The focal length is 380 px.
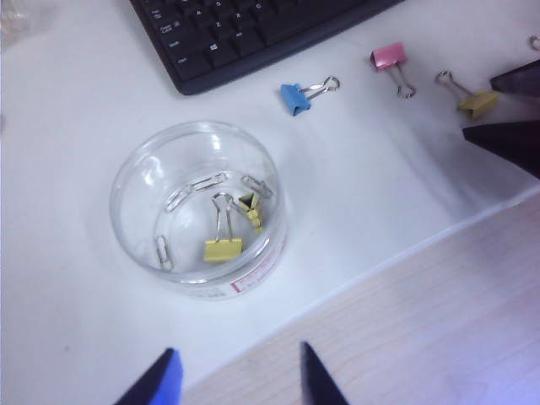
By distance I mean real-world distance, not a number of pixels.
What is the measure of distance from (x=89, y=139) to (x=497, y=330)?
0.355 meters

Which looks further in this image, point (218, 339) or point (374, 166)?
point (374, 166)

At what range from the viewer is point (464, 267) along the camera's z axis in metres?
0.310

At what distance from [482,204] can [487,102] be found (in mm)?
81

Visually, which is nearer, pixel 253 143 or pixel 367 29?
pixel 253 143

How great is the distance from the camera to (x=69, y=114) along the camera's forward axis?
333 mm

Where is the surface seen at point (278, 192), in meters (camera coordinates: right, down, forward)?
(0.001, -0.006, 0.222)

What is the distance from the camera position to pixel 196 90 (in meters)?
0.318

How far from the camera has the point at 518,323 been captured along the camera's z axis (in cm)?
29.0

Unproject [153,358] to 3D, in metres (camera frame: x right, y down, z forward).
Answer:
(-0.079, 0.099, 0.247)

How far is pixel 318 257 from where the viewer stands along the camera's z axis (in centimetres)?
26.4

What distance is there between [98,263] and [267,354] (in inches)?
5.61

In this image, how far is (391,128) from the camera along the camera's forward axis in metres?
0.299

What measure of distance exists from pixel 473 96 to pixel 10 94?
0.398m

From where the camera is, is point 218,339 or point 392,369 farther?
point 392,369

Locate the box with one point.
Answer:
(200, 207)

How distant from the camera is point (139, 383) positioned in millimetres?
82

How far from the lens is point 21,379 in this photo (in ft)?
0.815
